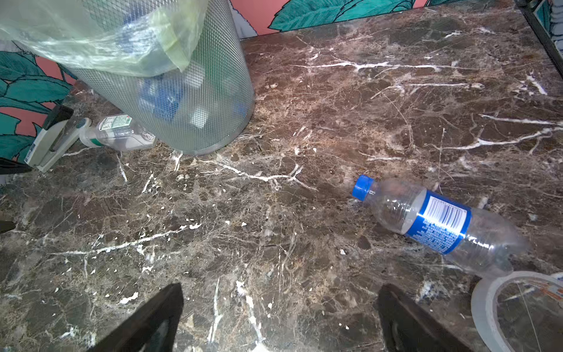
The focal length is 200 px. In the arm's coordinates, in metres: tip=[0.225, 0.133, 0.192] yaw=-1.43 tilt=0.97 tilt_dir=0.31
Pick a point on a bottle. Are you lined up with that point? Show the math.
Bottle: pixel (120, 133)
Going straight down, the gripper lands at: (311, 293)
Error right in the image ≈ -0.335 m
Error up in the image ≈ 0.257 m
Image right, in the arm's axes = (cos(yaw), sin(yaw)) = (cos(-1.43), sin(-1.43)) = (0.140, -0.990)
Image up, in the arm's axes = (-sin(yaw), cos(yaw)) = (0.990, 0.140)
Move = error right × image right + error up × image up = -0.335 × (0.140, -0.990) + 0.257 × (0.990, 0.140) = (0.208, 0.368) m
New position = tip + move = (0.225, 0.133) + (0.208, 0.368) = (0.433, 0.501) m
Distance to move = √(0.208² + 0.368²) = 0.423 m
Lined up (within 0.02 m)? 0.423 ≥ 0.02, so no
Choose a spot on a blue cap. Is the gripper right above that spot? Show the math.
Blue cap: pixel (360, 191)
Going straight down, the gripper lands at: (311, 293)
Error right in the image ≈ 0.075 m
Error up in the image ≈ 0.106 m
Image right, in the arm's axes = (cos(yaw), sin(yaw)) = (cos(-1.43), sin(-1.43)) = (0.140, -0.990)
Image up, in the arm's axes = (-sin(yaw), cos(yaw)) = (0.990, 0.140)
Move = error right × image right + error up × image up = 0.075 × (0.140, -0.990) + 0.106 × (0.990, 0.140) = (0.115, -0.059) m
New position = tip + move = (0.225, 0.133) + (0.115, -0.059) = (0.340, 0.074) m
Distance to move = √(0.115² + (-0.059)²) = 0.129 m
Lined up (within 0.02 m)? 0.129 ≥ 0.02, so no
